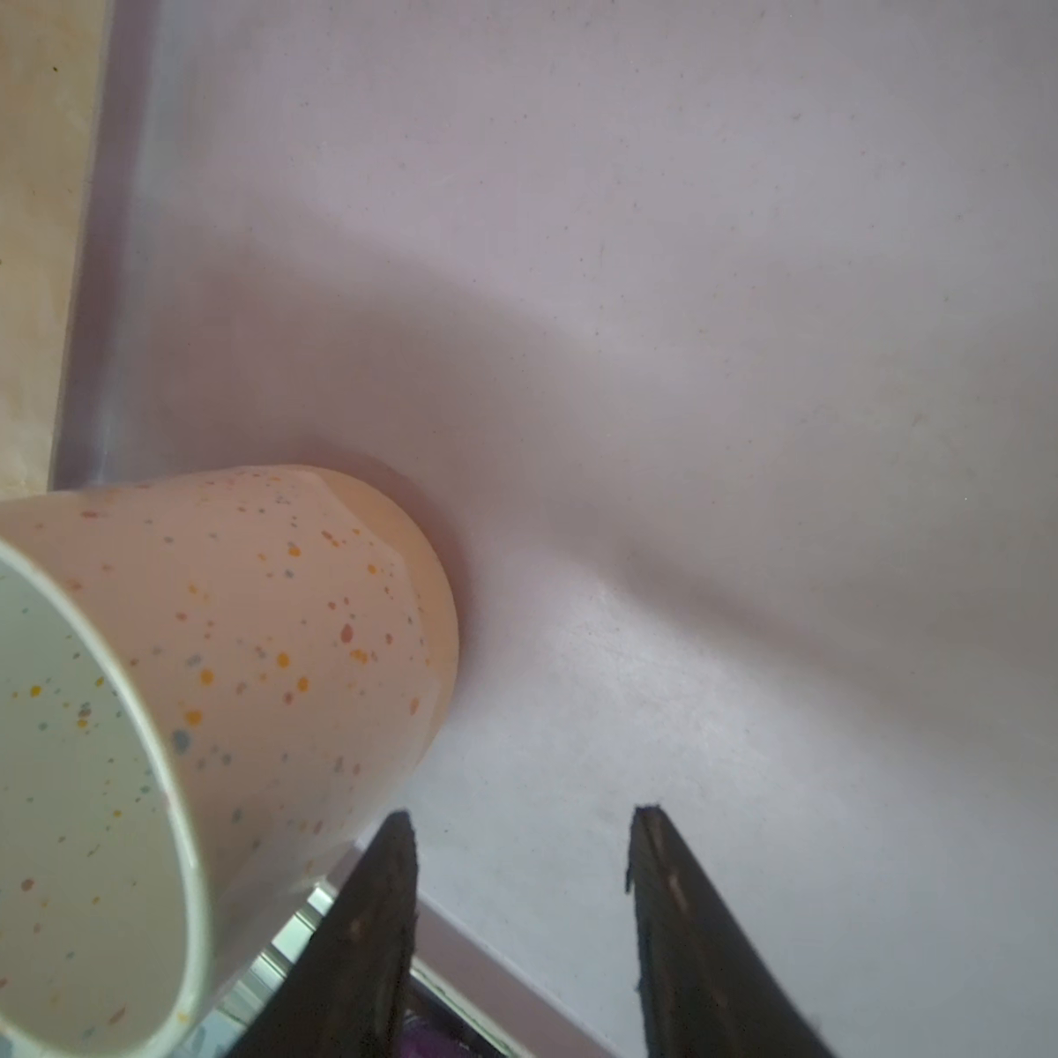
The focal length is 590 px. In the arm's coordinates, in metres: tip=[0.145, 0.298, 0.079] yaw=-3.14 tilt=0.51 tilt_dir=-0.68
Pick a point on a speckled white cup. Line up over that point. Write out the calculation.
Speckled white cup: at (257, 619)
Going straight down, the gripper lands at: (615, 676)
Gap right in the image ≈ -0.048 m
Gap up in the image ≈ 0.030 m
Image right, in the arm's axes = (cos(yaw), sin(yaw)) = (cos(-3.14), sin(-3.14)) = (-1.000, -0.002)
Image up, in the arm's axes = (-sin(yaw), cos(yaw)) = (0.002, -1.000)
Move = gap right · image right + gap up · image up = -0.048 · (-1.000, -0.002) + 0.030 · (0.002, -1.000) = (0.048, -0.030) m
New position = tip + move = (0.145, 0.298) + (0.048, -0.030) = (0.193, 0.268) m
Distance to move = √(0.048² + (-0.030)²) = 0.057 m
Lined up to begin with (within 0.02 m)? 0.057 ≥ 0.02, so no
